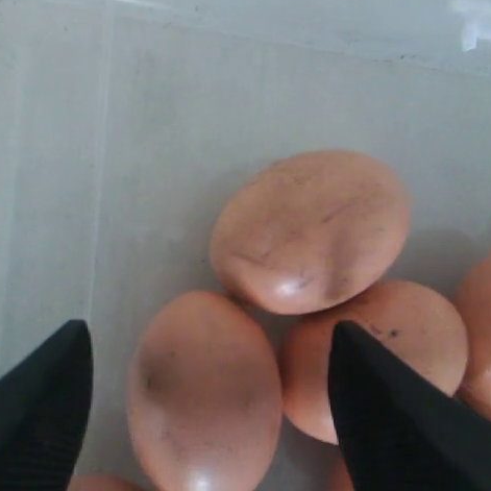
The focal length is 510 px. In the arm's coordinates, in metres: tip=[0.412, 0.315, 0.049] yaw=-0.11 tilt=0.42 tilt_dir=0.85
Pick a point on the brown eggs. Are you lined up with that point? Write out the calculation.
Brown eggs: at (205, 392)
Spot straight below the gripper: (212, 350)
Error right in the picture ≈ -0.003 m
Error up in the picture ≈ -0.008 m
Picture right, in the arm's axes = (cos(yaw), sin(yaw)) = (cos(-0.11), sin(-0.11)) = (0.994, -0.110)
Picture up, in the arm's axes = (-sin(yaw), cos(yaw)) = (0.110, 0.994)
Move = error right × picture right + error up × picture up = -0.003 × (0.994, -0.110) + (-0.008) × (0.110, 0.994) = (-0.004, -0.008) m
Goal = tip + move = (0.412, 0.315) + (-0.004, -0.008) = (0.408, 0.307) m
Distance to move = √((-0.004)² + (-0.008)²) = 0.009 m
Lined up (within 0.02 m)? 0.009 < 0.02, so yes
